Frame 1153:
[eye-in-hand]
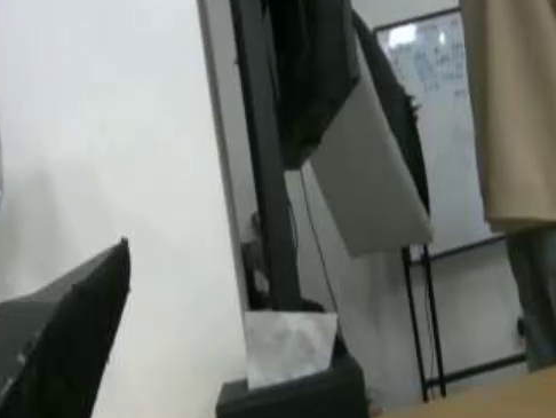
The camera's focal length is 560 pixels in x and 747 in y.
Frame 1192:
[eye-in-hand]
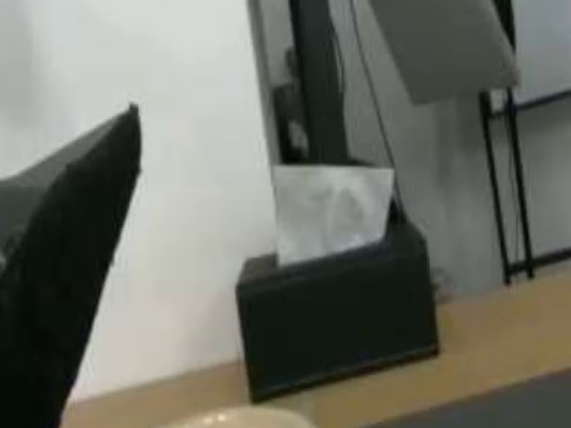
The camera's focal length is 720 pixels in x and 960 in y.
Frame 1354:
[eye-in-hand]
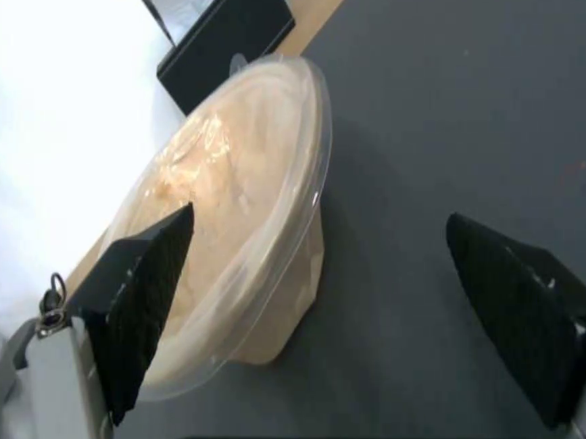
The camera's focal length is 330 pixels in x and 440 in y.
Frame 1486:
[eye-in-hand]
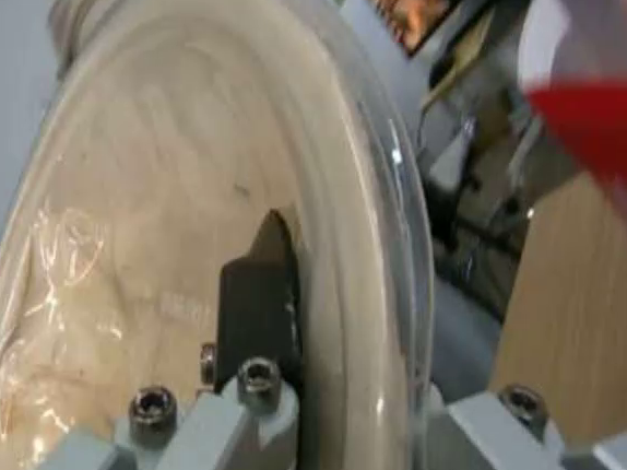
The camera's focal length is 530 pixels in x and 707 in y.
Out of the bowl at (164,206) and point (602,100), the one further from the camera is point (602,100).
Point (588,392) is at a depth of 0.6 m.
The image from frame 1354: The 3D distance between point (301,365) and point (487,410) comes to 0.1 m.
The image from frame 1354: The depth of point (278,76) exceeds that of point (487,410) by 0.1 m.
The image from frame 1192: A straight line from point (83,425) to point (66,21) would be 0.4 m long.
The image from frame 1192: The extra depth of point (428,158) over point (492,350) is 2.3 m.
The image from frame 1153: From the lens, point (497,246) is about 3.0 m away.
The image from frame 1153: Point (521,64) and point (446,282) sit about 1.8 m from each other.
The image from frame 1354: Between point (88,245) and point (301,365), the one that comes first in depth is point (301,365).
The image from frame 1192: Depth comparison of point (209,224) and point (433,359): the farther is point (209,224).
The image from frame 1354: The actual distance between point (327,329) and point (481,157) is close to 0.1 m.
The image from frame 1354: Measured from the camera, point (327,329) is 0.2 m away.
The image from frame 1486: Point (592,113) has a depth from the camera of 0.3 m.
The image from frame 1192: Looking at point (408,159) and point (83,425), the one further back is point (408,159).
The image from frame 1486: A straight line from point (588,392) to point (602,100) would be 0.3 m long.
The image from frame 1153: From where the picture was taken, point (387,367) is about 3.0 m away.
